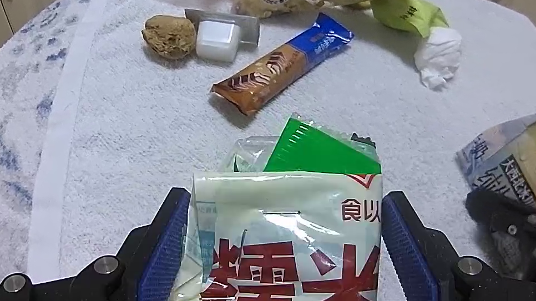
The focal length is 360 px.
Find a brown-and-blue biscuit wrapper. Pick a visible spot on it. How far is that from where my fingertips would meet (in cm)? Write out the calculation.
Where the fingertips would meet: at (289, 205), depth ≈ 13.1 cm
Brown-and-blue biscuit wrapper: at (283, 70), depth ≈ 22.5 cm
Ahead = object depth − fingertip depth = 22.5 − 13.1 = 9.4 cm
Right of the fingertips ≈ -0.4 cm
Down from the fingertips ≈ -6.1 cm
Straight-line distance = √(ahead² + right² + down²) = √(9.4² + (-0.4)² + (-6.1)²) = 11.2 cm
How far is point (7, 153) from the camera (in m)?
0.171
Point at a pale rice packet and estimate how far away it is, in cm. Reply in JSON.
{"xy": [286, 253], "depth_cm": 10.4}
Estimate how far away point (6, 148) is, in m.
0.173
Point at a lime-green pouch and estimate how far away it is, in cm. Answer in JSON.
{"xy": [405, 15], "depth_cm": 26.6}
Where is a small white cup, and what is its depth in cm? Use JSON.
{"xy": [219, 41], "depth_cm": 23.2}
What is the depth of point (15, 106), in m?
0.195
